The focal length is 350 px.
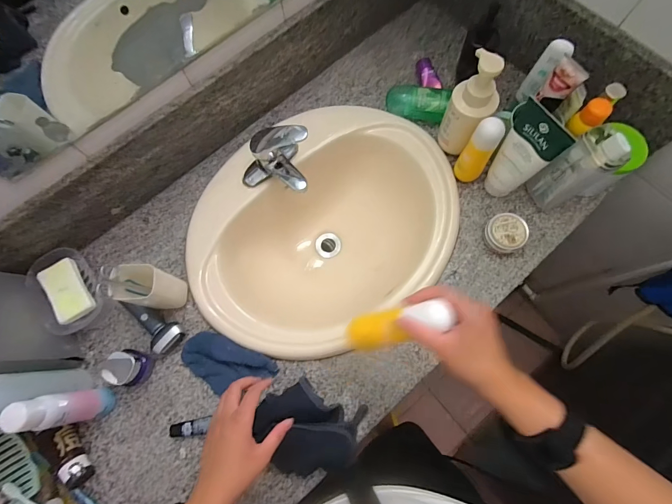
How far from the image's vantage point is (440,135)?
661mm

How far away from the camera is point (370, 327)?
434 mm

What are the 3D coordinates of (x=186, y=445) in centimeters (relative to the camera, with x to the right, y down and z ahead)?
(-24.1, 31.2, 56.4)

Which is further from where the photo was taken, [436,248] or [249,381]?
[436,248]

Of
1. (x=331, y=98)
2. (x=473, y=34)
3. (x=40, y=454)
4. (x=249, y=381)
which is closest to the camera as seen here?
(x=249, y=381)

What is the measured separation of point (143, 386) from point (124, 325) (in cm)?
11.4

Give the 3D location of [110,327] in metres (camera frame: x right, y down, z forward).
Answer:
(-0.400, 0.135, 0.621)

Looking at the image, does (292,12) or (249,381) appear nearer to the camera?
(249,381)

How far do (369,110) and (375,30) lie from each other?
21.3 centimetres

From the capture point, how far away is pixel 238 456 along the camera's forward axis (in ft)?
1.358

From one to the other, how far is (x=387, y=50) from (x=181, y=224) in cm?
57.5

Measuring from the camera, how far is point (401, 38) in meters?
0.776

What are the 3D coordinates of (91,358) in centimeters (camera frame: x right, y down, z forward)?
(-42.5, 18.5, 60.8)

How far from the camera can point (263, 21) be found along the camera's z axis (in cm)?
58.7

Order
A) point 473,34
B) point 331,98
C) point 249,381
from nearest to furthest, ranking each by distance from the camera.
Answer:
point 249,381
point 473,34
point 331,98

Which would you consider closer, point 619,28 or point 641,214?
point 619,28

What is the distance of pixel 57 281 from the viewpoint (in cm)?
59.0

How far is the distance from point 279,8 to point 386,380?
65.0 cm

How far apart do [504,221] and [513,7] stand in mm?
413

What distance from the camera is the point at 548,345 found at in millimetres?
1248

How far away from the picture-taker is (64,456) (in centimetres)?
53.7

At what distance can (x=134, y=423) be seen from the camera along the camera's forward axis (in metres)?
0.578

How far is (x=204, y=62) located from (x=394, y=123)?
36.1 cm
